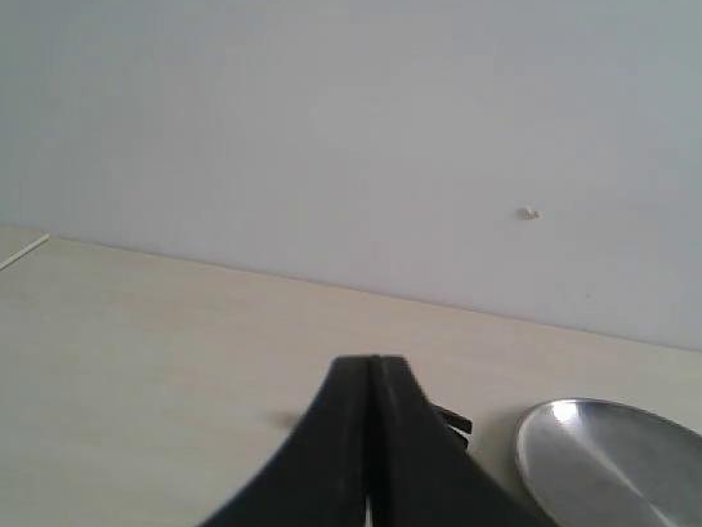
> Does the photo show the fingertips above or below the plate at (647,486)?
Above
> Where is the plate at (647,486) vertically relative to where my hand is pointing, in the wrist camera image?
Down: 273 millimeters
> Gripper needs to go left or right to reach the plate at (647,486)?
Right
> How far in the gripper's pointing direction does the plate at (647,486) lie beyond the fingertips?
281 millimeters
